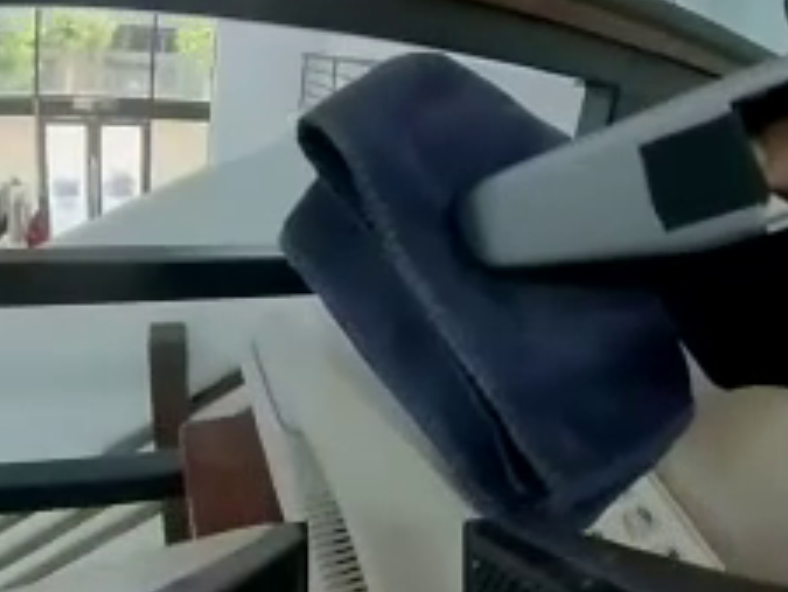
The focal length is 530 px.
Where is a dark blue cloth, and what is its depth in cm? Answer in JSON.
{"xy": [548, 390], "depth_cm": 13.2}
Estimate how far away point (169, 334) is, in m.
1.996
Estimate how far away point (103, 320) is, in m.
1.963
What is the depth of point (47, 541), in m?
2.311
